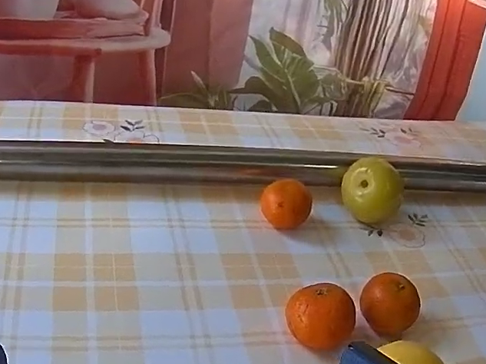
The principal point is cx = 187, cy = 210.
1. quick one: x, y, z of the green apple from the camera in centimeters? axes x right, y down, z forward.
(14.3, -1.8, 39.5)
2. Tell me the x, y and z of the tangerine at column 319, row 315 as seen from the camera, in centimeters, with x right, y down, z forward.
(8.0, 5.5, 29.9)
